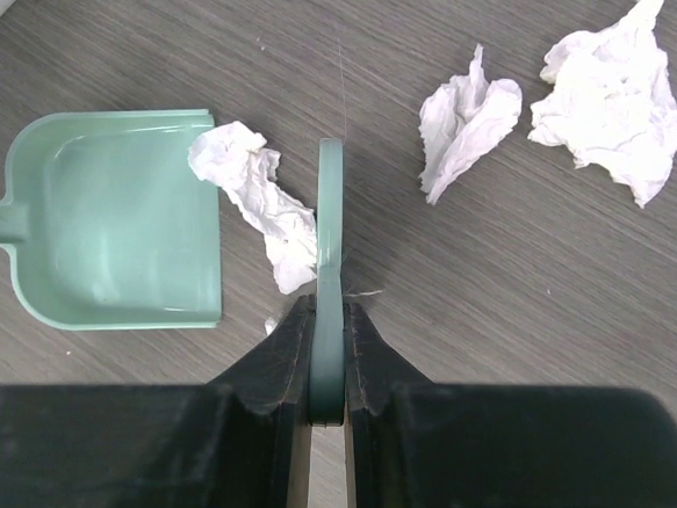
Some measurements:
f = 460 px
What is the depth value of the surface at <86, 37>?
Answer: 32 cm
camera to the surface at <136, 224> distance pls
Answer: 31 cm
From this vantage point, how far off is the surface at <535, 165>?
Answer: 27 cm
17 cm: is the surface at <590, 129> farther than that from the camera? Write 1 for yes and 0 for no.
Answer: 1
